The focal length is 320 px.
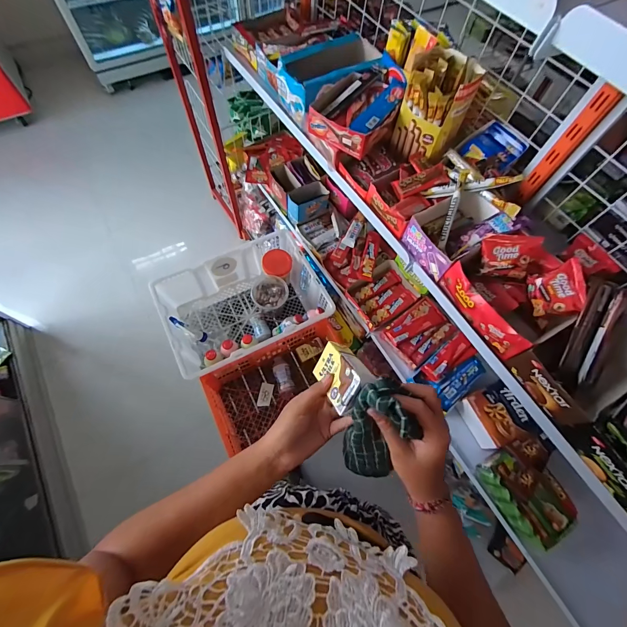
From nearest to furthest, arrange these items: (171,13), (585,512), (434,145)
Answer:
1. (434,145)
2. (171,13)
3. (585,512)

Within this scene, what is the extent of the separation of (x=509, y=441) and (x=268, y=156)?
3.913 ft

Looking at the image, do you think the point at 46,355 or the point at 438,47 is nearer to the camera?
the point at 438,47

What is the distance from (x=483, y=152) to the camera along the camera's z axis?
665 mm

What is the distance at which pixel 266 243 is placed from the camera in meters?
1.088

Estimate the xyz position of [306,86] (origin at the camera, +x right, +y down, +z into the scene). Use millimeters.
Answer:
(-15, -498, 690)

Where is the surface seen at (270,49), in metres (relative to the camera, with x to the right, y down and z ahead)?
(-0.107, -0.660, 0.789)

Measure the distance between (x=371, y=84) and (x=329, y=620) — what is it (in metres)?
0.875

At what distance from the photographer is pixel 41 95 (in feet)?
6.289

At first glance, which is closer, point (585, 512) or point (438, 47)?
point (438, 47)

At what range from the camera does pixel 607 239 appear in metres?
0.594

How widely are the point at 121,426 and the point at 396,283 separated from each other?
197.6 centimetres

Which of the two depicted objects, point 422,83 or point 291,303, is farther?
point 291,303

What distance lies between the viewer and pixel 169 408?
2.247 metres

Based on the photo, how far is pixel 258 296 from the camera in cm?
101.0

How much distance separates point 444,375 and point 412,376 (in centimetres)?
9.2

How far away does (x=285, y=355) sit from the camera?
102.4 centimetres

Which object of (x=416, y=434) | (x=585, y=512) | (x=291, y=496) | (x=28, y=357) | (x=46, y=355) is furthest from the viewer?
(x=46, y=355)

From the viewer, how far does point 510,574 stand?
103.9 cm

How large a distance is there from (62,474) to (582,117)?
5.865 ft

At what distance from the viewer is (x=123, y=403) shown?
6.711 feet

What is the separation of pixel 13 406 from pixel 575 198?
185.1cm

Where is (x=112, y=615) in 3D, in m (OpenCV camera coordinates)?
(-0.111, 0.167, 0.175)
